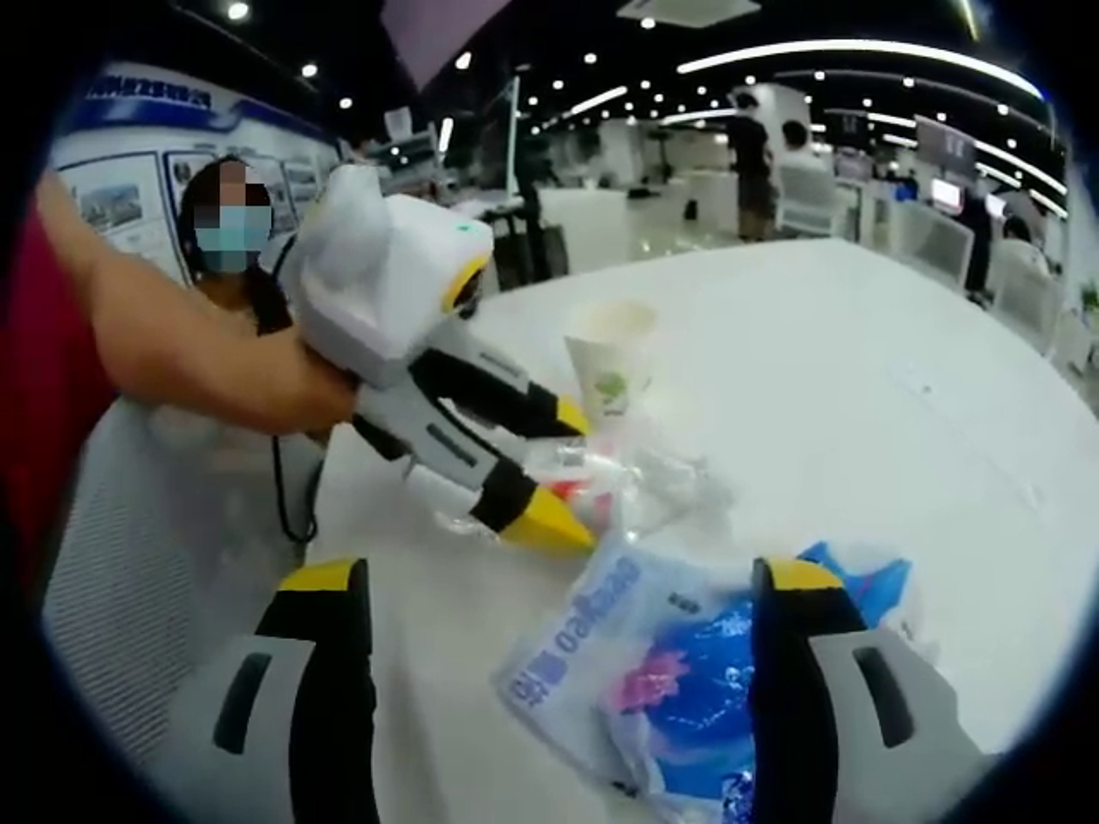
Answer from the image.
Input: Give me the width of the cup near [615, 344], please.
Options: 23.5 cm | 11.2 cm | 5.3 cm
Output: 5.3 cm
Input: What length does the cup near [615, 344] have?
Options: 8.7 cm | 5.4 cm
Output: 8.7 cm
